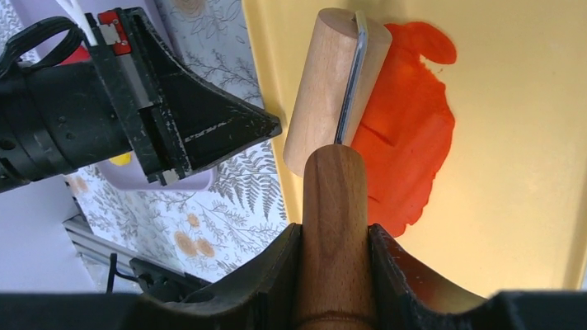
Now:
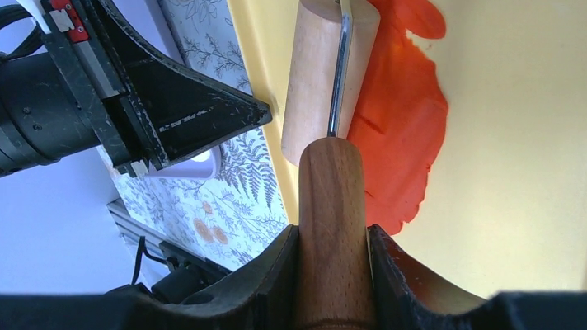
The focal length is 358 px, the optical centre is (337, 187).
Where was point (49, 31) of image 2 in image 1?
[95, 44]
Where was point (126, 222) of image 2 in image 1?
[87, 240]
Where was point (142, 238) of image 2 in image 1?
[113, 254]
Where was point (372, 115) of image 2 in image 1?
[381, 127]
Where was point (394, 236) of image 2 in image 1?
[397, 237]
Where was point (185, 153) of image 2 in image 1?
[205, 162]
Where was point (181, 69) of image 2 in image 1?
[206, 83]
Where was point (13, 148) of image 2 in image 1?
[44, 156]
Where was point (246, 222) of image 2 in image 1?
[239, 233]
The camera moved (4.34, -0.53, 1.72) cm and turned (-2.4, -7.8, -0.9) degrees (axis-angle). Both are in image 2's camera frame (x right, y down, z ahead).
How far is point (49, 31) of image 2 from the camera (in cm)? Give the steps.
In image 1: (95, 44)
Lens distortion: small
Corrected for the turn = (95, 44) rotated by (2.4, 7.8, 0.9) degrees = (159, 35)
Disparity in x = 159 - 49 = 110 px
Pixels from centre = 159 - 337 = -178 px
Depth = (focal length * move right - pixels from centre * move ahead) / disparity = (358 * 4.34 - (-178) * 1.72) / 110 = (1553.72 - (-306.16)) / 110 = 1859.88 / 110 = 16.9 cm
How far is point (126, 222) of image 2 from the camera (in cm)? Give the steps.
In image 1: (87, 240)
Lens distortion: small
Corrected for the turn = (87, 240) rotated by (2.4, 7.8, 0.9) degrees = (154, 218)
Disparity in x = 154 - 126 = 28 px
Pixels from centre = 154 - 337 = -183 px
Depth = (focal length * move right - pixels from centre * move ahead) / disparity = (358 * 4.34 - (-183) * 1.72) / 28 = (1553.72 - (-314.76)) / 28 = 1868.48 / 28 = 66.7 cm
